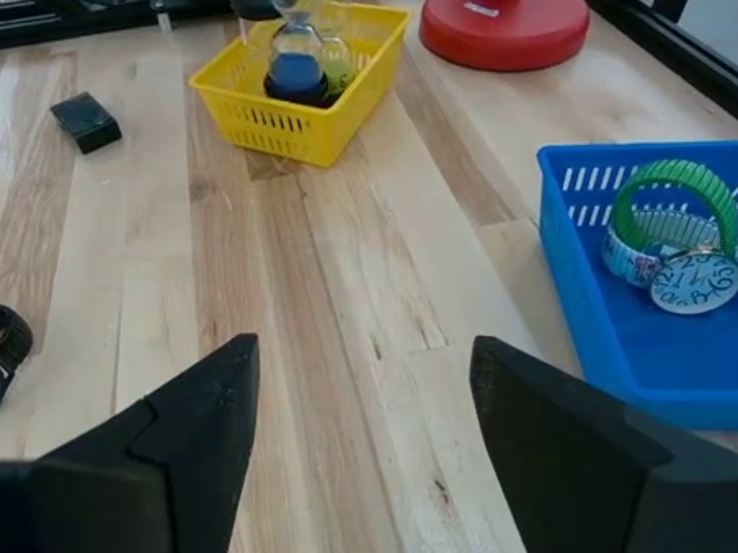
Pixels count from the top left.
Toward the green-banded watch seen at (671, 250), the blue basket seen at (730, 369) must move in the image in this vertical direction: up.
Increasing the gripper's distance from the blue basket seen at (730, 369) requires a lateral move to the left.
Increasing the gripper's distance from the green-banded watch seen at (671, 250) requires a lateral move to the left.
